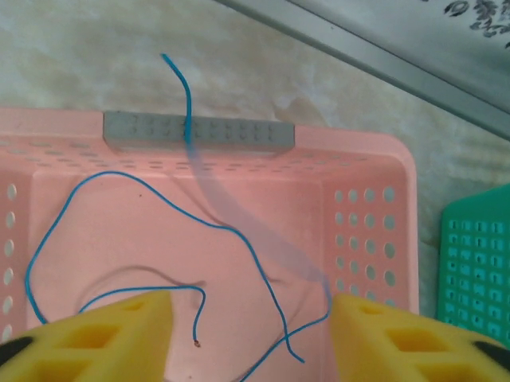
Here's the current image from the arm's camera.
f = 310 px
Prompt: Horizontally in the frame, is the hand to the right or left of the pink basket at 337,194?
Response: left

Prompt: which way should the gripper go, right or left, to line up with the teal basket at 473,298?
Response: right

